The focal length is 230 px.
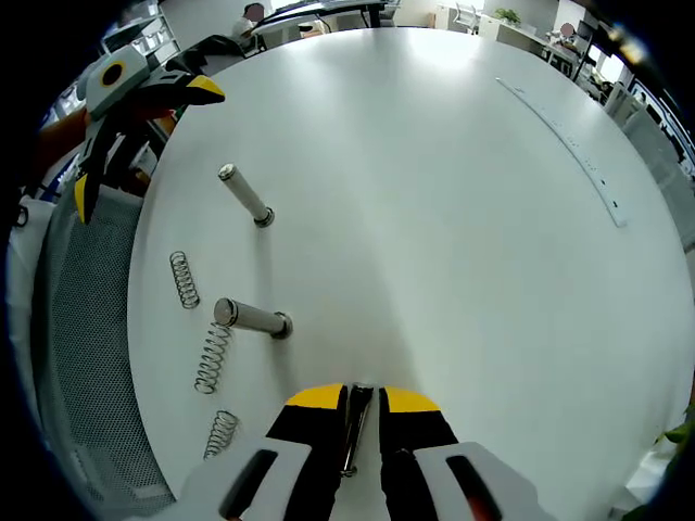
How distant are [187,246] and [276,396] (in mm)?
149

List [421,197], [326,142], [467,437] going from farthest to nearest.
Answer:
[326,142], [421,197], [467,437]

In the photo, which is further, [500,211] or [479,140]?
[479,140]

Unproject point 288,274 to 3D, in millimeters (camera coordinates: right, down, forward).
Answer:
(-45, -2, 147)

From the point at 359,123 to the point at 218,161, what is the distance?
15.5cm

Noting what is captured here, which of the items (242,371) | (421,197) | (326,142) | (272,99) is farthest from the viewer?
(272,99)

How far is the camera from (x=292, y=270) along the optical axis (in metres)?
0.147

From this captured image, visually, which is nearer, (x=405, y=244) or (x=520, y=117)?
(x=405, y=244)

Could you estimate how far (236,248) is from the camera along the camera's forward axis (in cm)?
15.7

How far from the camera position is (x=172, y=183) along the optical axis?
0.650 feet

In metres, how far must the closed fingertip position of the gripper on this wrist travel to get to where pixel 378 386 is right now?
0.009

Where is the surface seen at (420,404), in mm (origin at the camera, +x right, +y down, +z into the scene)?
(27, 55, 87)

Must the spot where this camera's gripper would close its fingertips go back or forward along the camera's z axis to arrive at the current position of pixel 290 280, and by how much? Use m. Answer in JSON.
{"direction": "forward", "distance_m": 0.020}

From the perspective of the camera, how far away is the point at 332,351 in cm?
13.0

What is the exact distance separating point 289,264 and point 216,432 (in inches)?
5.48

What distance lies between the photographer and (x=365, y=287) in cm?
14.0

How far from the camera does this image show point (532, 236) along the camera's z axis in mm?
139

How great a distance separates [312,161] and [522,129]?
24.5 cm

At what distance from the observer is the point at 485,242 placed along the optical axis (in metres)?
0.141

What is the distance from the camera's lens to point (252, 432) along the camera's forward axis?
0.117 metres

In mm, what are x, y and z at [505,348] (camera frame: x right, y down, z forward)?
(94, 45, 120)

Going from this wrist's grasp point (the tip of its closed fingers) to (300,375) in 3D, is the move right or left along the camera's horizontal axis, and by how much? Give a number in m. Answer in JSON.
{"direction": "left", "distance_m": 0.038}

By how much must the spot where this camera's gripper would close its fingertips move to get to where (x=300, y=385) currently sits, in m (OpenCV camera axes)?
(-0.039, 0.004, 0.000)

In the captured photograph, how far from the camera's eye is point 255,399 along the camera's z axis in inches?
4.90

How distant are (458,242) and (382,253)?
5.2 centimetres

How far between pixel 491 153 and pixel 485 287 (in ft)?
0.434

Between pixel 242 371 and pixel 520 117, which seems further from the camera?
pixel 520 117
